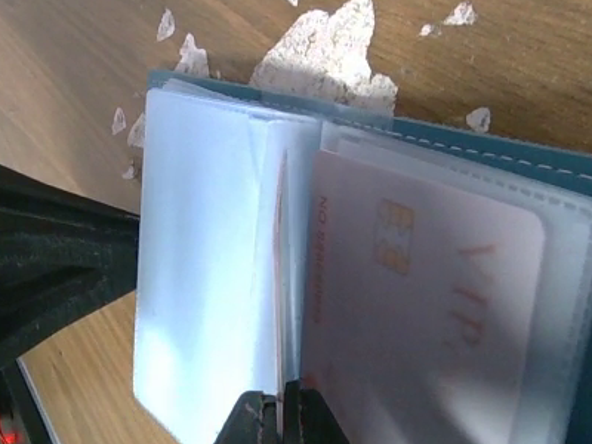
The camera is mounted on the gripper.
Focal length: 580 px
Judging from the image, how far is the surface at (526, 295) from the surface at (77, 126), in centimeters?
20.4
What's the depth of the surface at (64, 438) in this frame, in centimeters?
30.1
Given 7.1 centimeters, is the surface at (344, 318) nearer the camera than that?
No
